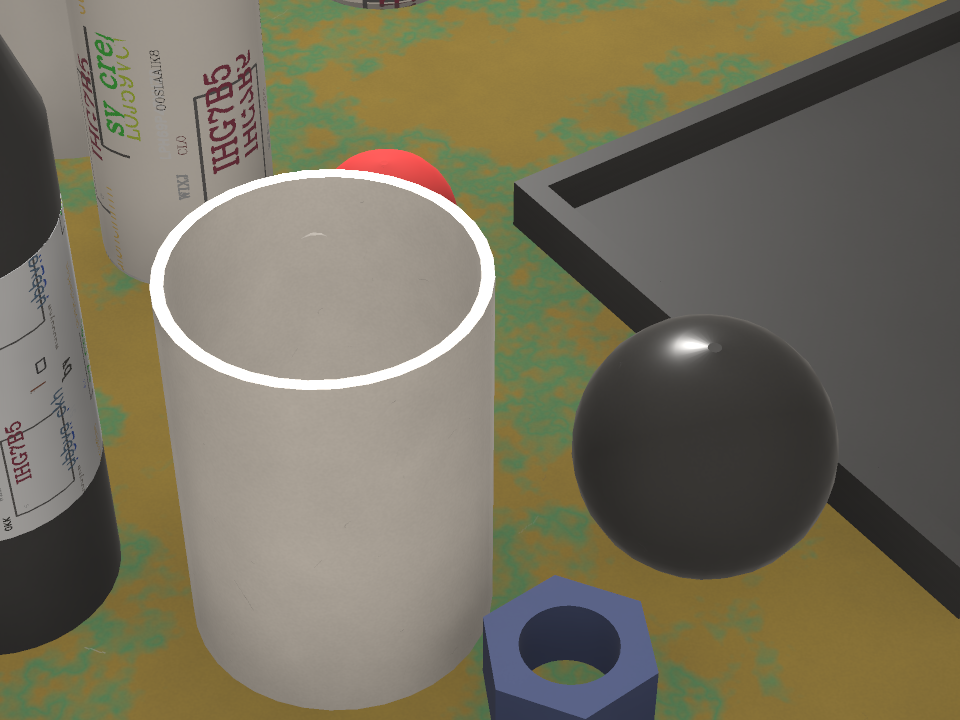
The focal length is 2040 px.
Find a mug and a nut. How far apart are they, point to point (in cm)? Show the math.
Mug: pixel (332, 472), depth ≈ 43.9 cm
Nut: pixel (573, 636), depth ≈ 49.8 cm
Offset across the image ≈ 7.0 cm
Depth offset = 49.8 − 43.9 = 5.9 cm
Straight-line distance = √(offset across the image² + depth offset²) = √(7.0² + 5.9²) = 9.2 cm
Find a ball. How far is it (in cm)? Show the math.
Location: (705, 446)
Opposite edges: (572, 447), (838, 447)
Apparent size = 838 − 572 = 266 px
Real size ≈ 6.5 cm
Distance from the camera = focal length × real size ÷ apparent size = 2040 × 6.5 ÷ 266 = 49.8 cm
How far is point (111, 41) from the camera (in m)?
0.549
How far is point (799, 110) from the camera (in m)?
0.674
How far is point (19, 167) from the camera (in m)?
0.425
